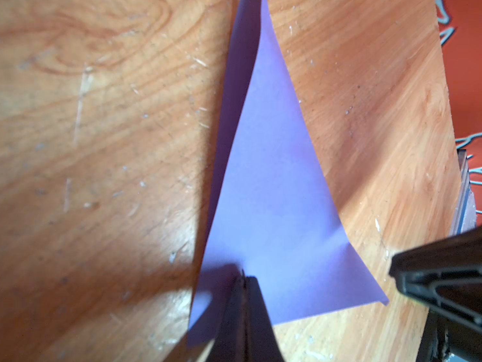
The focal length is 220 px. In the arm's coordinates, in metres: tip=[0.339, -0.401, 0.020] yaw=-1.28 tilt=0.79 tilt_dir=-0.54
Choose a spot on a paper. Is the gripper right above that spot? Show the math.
Paper: at (273, 178)
Where the gripper would land: (241, 287)
Error right in the picture: about 0.018 m
Error up in the picture: about 0.045 m
Picture right, in the arm's axes = (cos(yaw), sin(yaw)) = (cos(-1.28), sin(-1.28)) = (0.287, -0.958)
Picture up, in the arm's axes = (-sin(yaw), cos(yaw)) = (0.958, 0.287)
Move = error right * picture right + error up * picture up = 0.018 * (0.287, -0.958) + 0.045 * (0.958, 0.287) = (0.048, -0.004) m
Goal = tip + move = (0.339, -0.401) + (0.048, -0.004) = (0.387, -0.405) m
Length of the move = sqrt(0.048^2 + (-0.004)^2) = 0.048 m
Lined up (within 0.02 m)? 0.048 >= 0.02, so no
